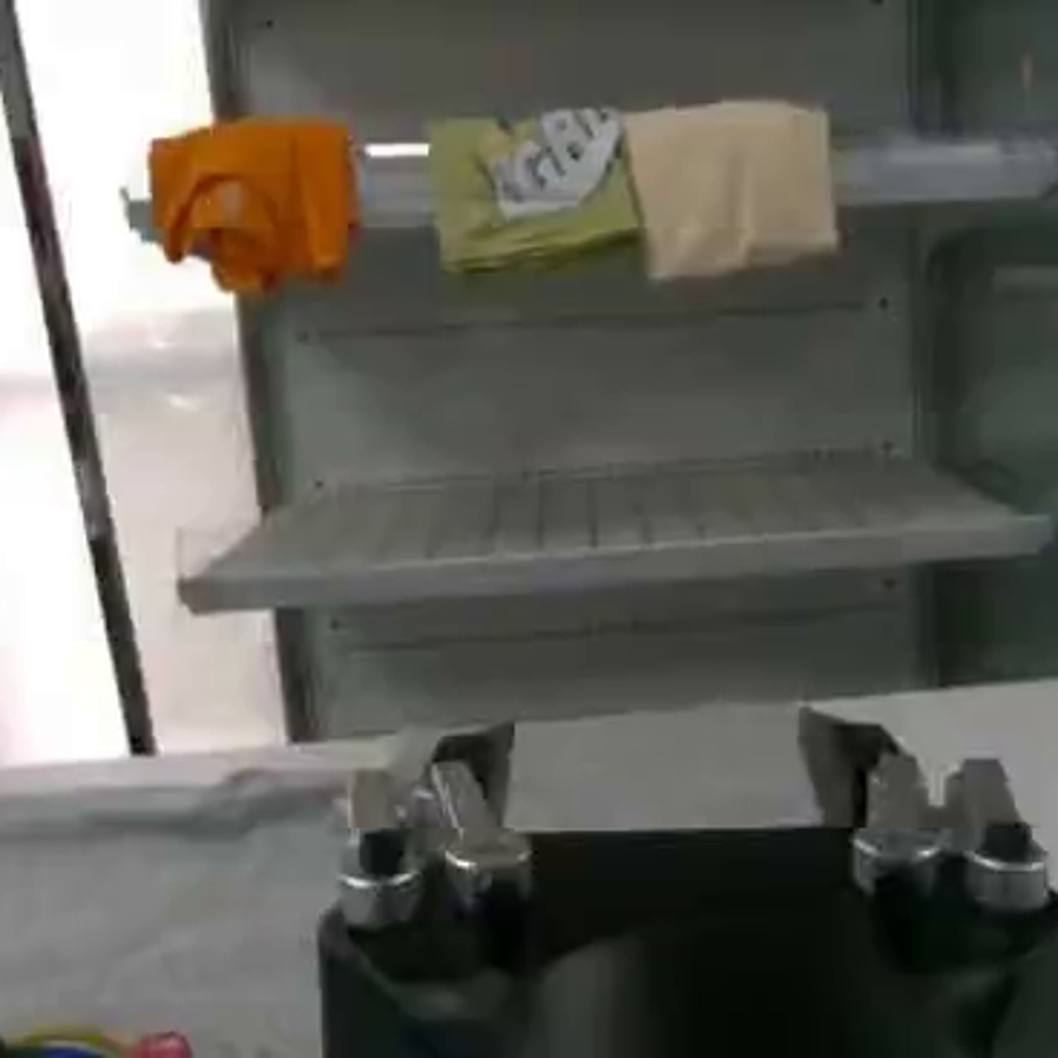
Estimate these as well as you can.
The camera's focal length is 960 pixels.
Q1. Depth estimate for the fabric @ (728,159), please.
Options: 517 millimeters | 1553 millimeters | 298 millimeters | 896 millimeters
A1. 896 millimeters

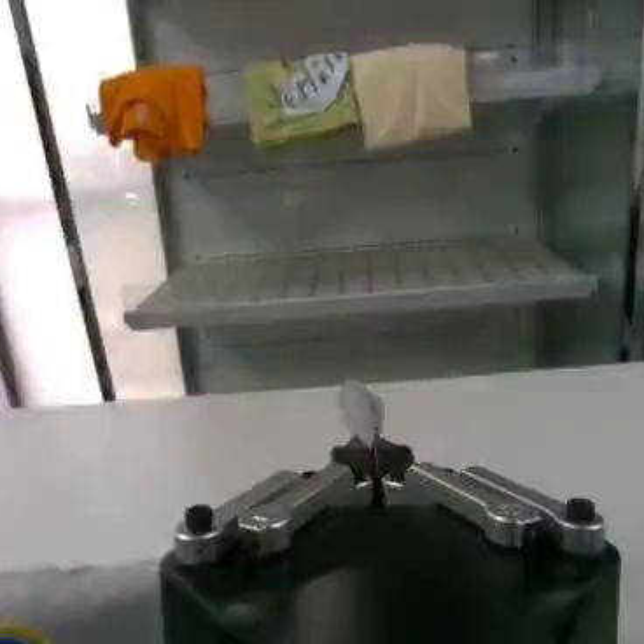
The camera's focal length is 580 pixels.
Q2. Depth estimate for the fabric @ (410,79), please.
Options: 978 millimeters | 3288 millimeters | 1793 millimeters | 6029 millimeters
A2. 978 millimeters

